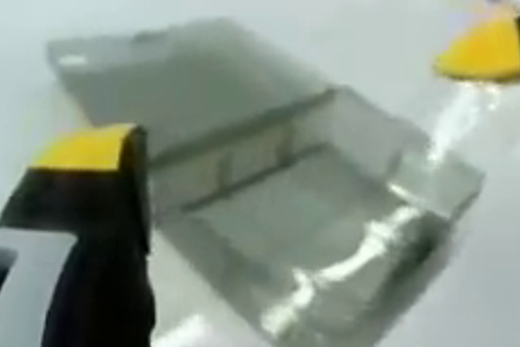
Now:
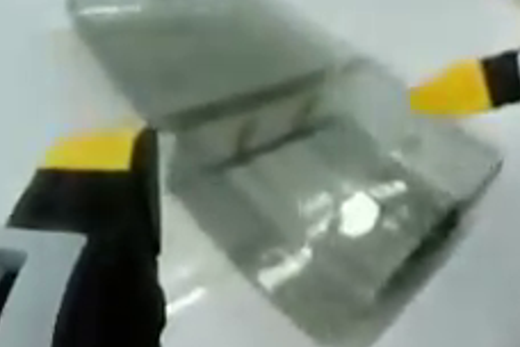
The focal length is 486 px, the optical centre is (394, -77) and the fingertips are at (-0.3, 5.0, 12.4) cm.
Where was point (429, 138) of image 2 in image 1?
[410, 160]
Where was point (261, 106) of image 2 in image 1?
[240, 141]
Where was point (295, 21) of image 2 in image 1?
[273, 57]
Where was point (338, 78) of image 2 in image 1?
[317, 109]
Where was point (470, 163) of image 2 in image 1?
[452, 184]
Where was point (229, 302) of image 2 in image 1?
[212, 326]
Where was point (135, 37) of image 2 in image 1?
[113, 83]
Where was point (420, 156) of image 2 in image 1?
[402, 178]
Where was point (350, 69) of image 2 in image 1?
[329, 100]
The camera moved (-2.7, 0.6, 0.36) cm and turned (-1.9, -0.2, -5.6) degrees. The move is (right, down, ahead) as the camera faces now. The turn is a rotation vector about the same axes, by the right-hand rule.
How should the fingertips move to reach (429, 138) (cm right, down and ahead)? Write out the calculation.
In image 1: (410, 160)
Lens distortion: too large to triangulate
Depth: about 29.3 cm
Right of the camera: about 2.3 cm
Down from the camera: about 13.9 cm
Offset = (right, down, depth) - fingertips = (2.3, 13.9, 29.3) - (-0.3, 5.0, 12.4) = (2.6, 8.9, 16.9) cm
Is that point where the fingertips would close? no
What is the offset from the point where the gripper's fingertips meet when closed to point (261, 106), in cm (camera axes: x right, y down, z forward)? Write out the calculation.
In image 1: (240, 141)
Lens distortion: too large to triangulate
Depth: about 24.1 cm
Right of the camera: about -7.2 cm
Down from the camera: about 9.8 cm
Offset = (right, down, depth) - fingertips = (-7.2, 9.8, 24.1) - (-0.3, 5.0, 12.4) = (-6.9, 4.8, 11.7) cm
Is that point where the fingertips would close? no
